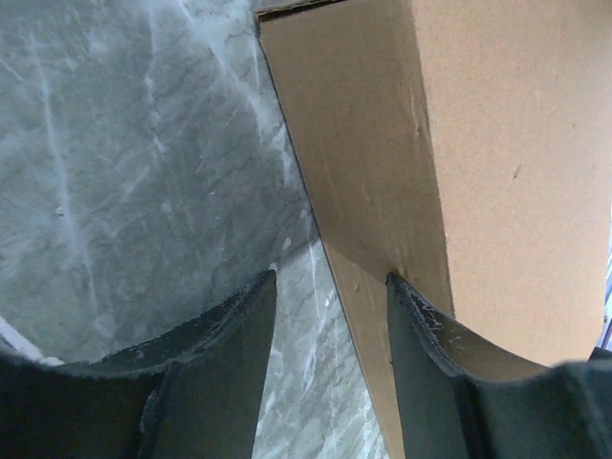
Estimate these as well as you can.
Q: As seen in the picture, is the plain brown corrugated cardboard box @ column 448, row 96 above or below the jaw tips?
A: Above.
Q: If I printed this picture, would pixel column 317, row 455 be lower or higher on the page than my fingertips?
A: Lower.
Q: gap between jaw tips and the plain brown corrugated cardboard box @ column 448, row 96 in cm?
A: 7.4 cm.
